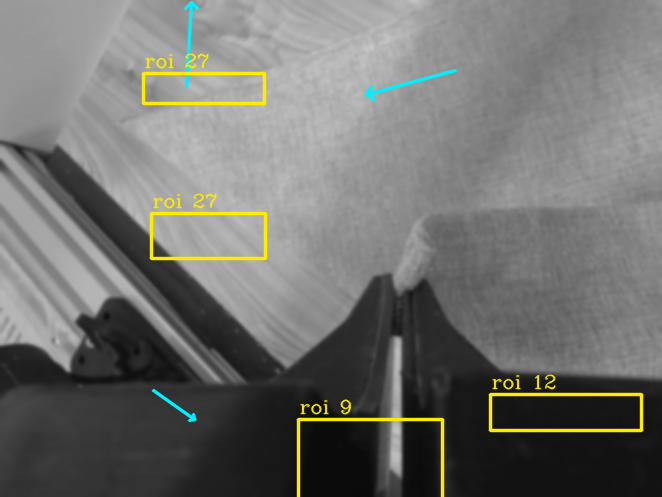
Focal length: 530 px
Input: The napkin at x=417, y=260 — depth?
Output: 141mm
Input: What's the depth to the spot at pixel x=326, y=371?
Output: 85mm
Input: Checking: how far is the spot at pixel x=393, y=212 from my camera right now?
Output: 313mm
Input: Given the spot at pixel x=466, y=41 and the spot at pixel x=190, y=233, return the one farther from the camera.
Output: the spot at pixel x=190, y=233
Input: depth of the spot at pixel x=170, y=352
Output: 386mm
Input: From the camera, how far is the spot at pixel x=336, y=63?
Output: 342mm
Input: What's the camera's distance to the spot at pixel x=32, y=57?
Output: 464mm
